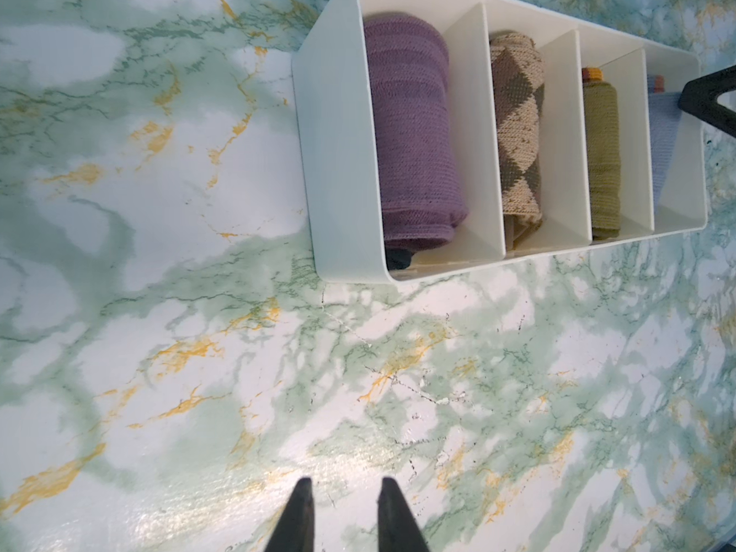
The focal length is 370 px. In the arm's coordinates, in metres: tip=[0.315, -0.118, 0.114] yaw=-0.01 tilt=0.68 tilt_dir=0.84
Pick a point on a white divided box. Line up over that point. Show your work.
White divided box: pixel (470, 13)
Spot straight below the gripper: (240, 399)
Error right in the picture ≈ 0.095 m
Error up in the picture ≈ 0.177 m
Picture right, in the arm's axes = (cos(yaw), sin(yaw)) = (cos(-0.01), sin(-0.01)) = (1.000, -0.010)
Picture up, in the arm's axes = (-sin(yaw), cos(yaw)) = (0.010, 1.000)
Move = error right × picture right + error up × picture up = 0.095 × (1.000, -0.010) + 0.177 × (0.010, 1.000) = (0.097, 0.176) m
Goal = tip + move = (0.315, -0.118) + (0.097, 0.176) = (0.412, 0.058) m
Distance to move = √(0.097² + 0.176²) = 0.201 m
Already lined up (within 0.02 m)? 0.201 ≥ 0.02, so no
